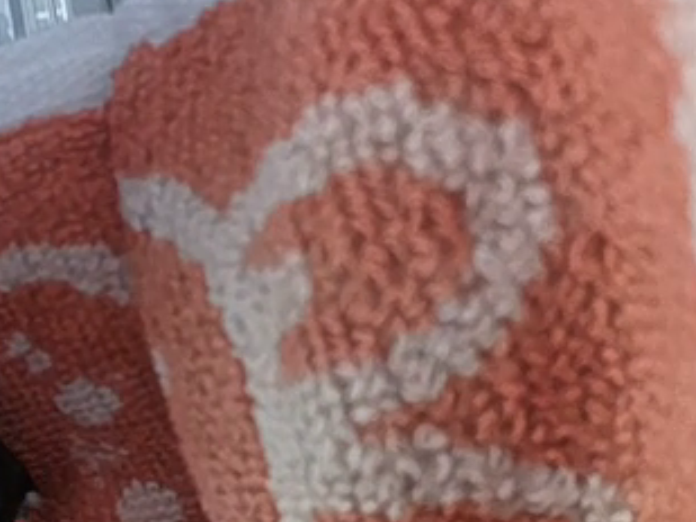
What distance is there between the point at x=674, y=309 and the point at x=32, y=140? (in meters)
Just about 0.059m.

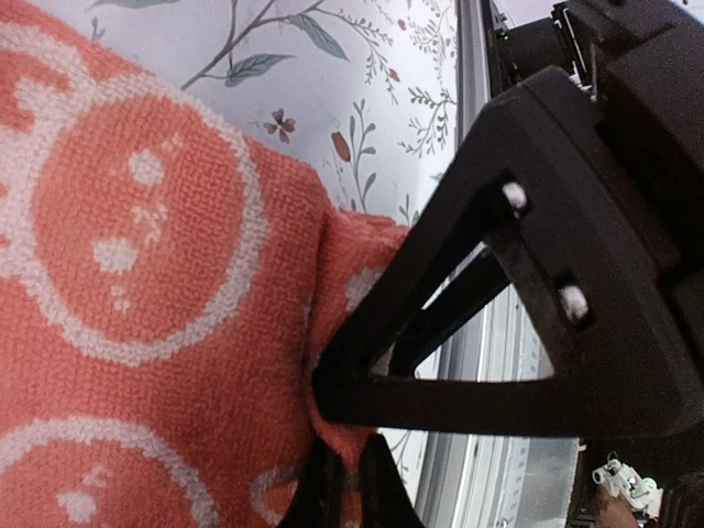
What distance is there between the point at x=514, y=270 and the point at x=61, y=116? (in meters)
Just about 0.085m.

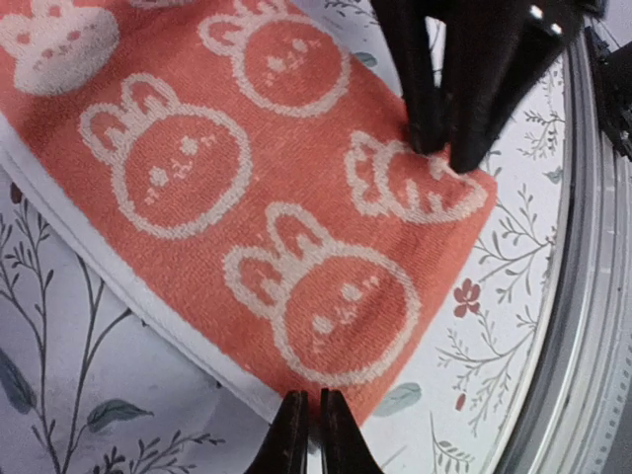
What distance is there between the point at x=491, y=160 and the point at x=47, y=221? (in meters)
Just about 0.206m.

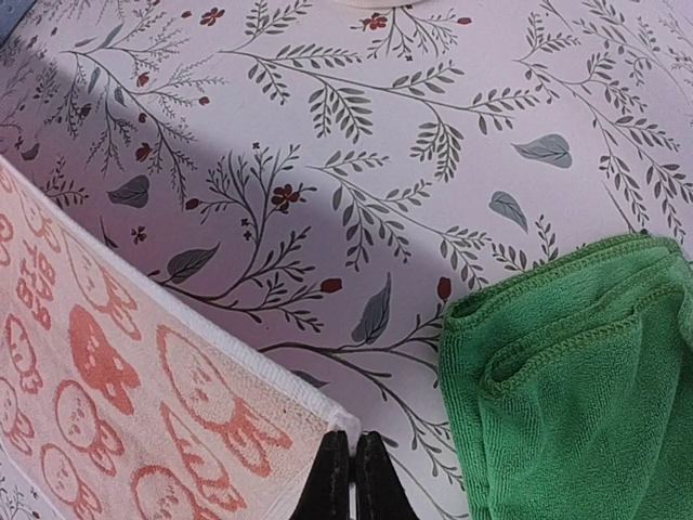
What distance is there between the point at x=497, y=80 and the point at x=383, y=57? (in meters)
Just about 0.061m.

